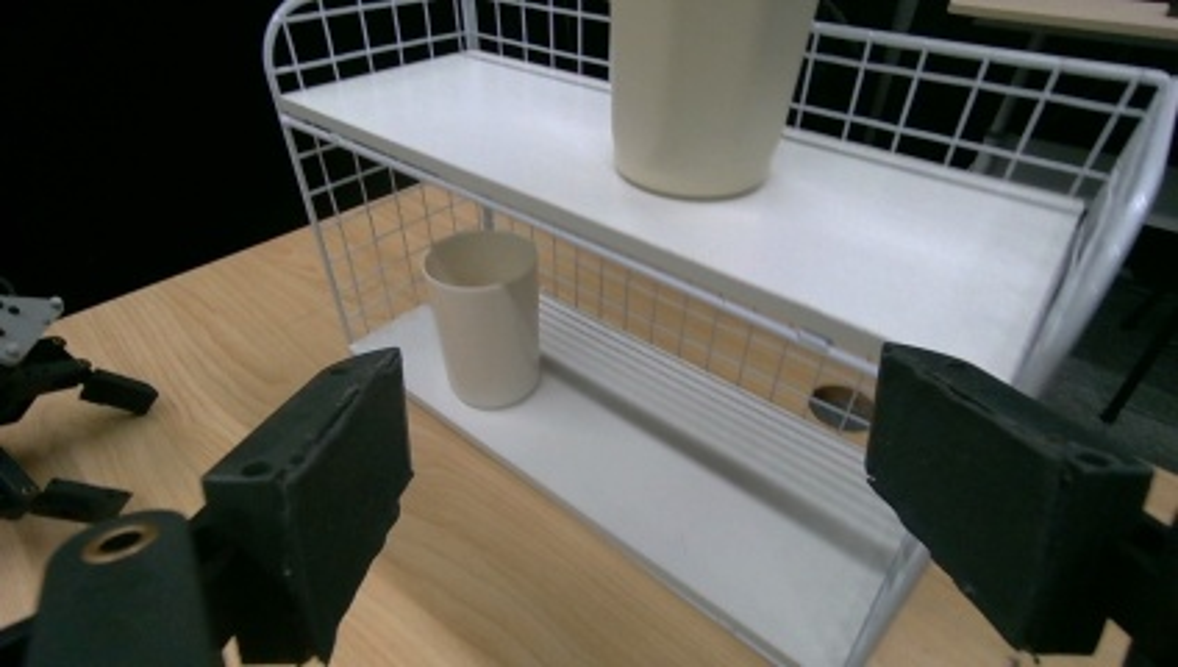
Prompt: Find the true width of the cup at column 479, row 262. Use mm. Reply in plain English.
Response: The cup at column 479, row 262 is roughly 63 millimeters across.

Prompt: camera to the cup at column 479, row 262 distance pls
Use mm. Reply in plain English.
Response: From the lens, the cup at column 479, row 262 is about 406 millimeters away.

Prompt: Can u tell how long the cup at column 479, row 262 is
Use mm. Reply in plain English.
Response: The actual length of the cup at column 479, row 262 is close to 116 millimeters.

